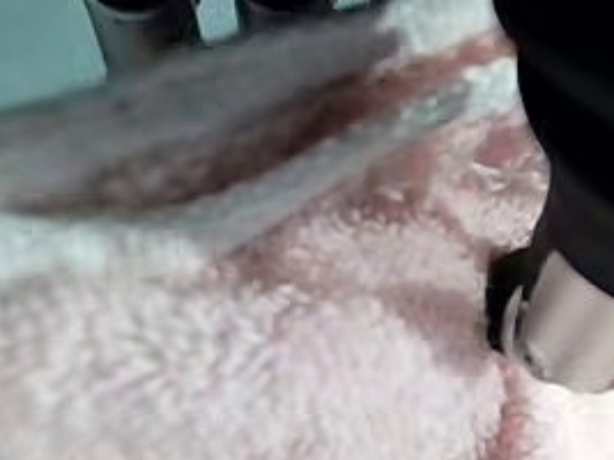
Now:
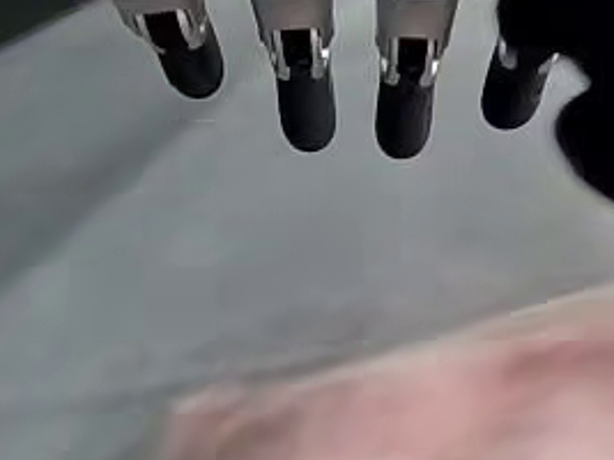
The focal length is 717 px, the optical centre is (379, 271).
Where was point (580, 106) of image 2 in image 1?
on the gripper
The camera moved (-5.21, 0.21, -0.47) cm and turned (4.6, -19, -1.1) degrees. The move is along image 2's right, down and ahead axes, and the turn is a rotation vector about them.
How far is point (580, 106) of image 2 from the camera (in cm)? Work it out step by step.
In image 1: it moves with the camera, so can't triangulate
Estimated depth ≈ 6.7 cm
